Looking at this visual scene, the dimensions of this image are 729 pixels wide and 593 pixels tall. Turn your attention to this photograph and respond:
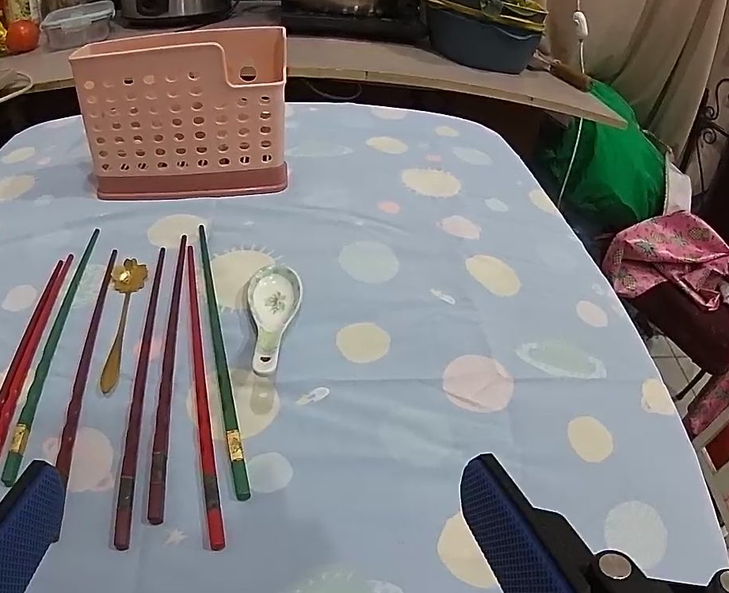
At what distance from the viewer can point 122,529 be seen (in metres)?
0.200

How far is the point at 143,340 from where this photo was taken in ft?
0.967

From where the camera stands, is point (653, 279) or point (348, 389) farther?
point (653, 279)

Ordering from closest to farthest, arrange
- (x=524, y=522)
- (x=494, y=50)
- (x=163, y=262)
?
(x=524, y=522)
(x=163, y=262)
(x=494, y=50)

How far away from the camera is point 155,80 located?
0.351 m

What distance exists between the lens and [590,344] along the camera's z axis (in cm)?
35.0

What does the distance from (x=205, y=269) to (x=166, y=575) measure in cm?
22.3

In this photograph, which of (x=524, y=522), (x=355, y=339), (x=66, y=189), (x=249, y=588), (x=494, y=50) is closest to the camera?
(x=524, y=522)

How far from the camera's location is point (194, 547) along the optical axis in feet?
0.674

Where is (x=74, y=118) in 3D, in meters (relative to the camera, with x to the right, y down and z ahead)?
(-0.395, -0.262, 0.573)

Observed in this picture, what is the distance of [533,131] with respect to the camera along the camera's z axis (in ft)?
2.977

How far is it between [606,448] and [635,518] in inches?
2.00

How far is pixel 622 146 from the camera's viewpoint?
92.0 centimetres

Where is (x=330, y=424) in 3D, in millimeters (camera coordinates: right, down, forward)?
(-18, 72, 272)

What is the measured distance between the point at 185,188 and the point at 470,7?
606 mm

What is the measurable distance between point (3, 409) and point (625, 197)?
1100 millimetres

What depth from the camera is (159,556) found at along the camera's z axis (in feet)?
0.651

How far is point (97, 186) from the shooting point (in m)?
0.417

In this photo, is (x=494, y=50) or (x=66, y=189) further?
(x=494, y=50)

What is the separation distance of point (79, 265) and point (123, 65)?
0.561 feet

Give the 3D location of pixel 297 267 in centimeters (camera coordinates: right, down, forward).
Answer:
(-5.0, -2.2, 36.5)

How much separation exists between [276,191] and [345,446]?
10.51 inches

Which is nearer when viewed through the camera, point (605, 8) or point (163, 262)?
point (163, 262)
